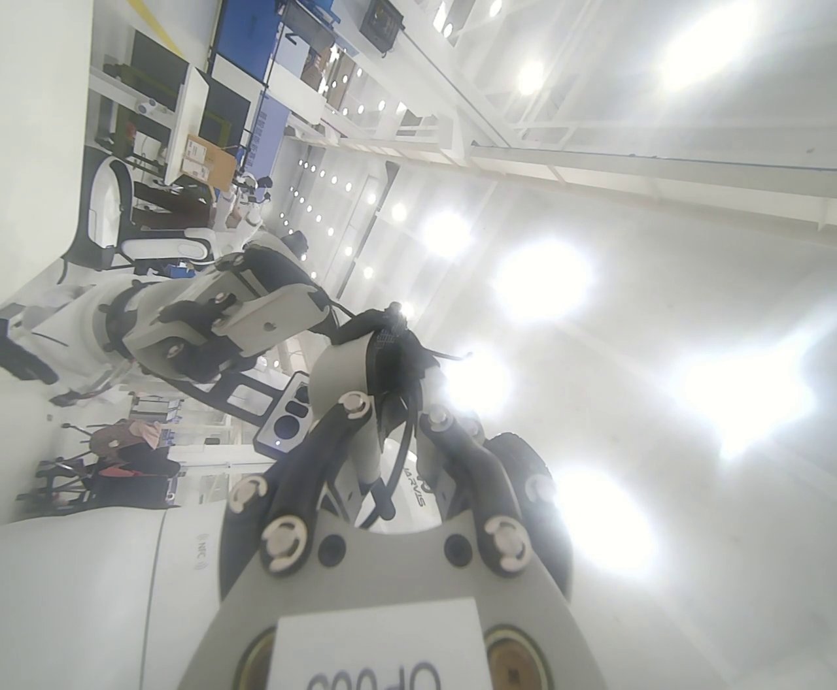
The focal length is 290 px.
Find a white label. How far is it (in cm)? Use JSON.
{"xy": [431, 645], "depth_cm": 5.0}
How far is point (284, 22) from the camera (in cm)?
439.0
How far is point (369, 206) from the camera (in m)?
6.26
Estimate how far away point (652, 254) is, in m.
2.52
